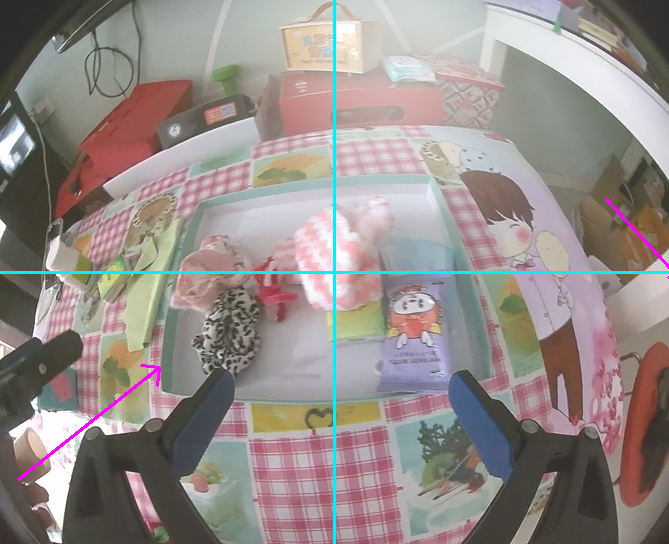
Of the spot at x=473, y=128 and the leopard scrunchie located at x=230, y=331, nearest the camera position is the leopard scrunchie located at x=230, y=331.
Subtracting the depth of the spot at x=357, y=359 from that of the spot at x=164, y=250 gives 7.0cm.
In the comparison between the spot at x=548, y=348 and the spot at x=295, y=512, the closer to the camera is the spot at x=295, y=512.
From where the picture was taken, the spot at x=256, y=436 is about 19.4cm away.
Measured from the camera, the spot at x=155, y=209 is 32.8cm away.
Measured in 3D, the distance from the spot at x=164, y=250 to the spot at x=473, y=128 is 71.7cm.
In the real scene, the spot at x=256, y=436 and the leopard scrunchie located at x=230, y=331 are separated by 9.6cm, point to point.
